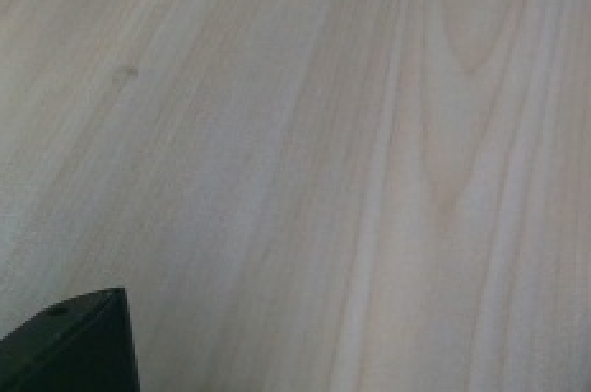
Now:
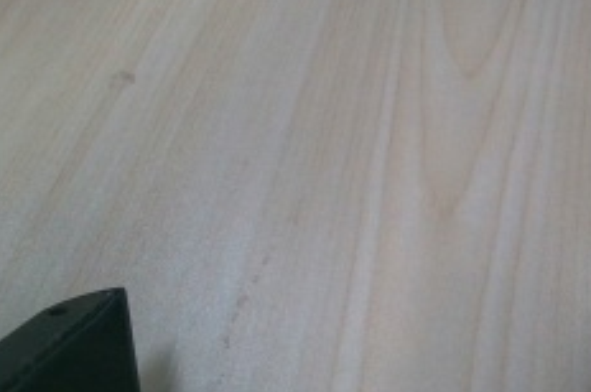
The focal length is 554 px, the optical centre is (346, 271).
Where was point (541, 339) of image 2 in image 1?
[540, 333]
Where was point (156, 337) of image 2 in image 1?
[157, 329]
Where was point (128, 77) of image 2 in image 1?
[131, 72]
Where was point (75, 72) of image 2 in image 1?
[78, 67]
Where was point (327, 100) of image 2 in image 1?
[328, 95]
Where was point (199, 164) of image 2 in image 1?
[201, 158]
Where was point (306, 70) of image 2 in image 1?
[308, 65]
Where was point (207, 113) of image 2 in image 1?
[209, 107]
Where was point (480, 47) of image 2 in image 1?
[481, 43]
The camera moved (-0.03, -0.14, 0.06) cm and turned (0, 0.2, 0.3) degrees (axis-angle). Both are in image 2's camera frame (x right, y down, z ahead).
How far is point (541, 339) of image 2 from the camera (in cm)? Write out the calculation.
Match in image 1: (540, 333)
Lens distortion: small
Corrected for the turn = (540, 333) rotated by (0, -0.2, -0.3) degrees = (538, 332)
Parallax in y = 332 - 339 = -7 px, too small to triangulate
Depth ≈ 10.1 cm
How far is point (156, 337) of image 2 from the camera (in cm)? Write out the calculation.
Match in image 1: (157, 329)
Lens distortion: small
Corrected for the turn = (157, 329) rotated by (0, -0.2, -0.3) degrees = (155, 330)
Parallax in y = 330 - 337 = -7 px, too small to triangulate
Depth ≈ 10.1 cm
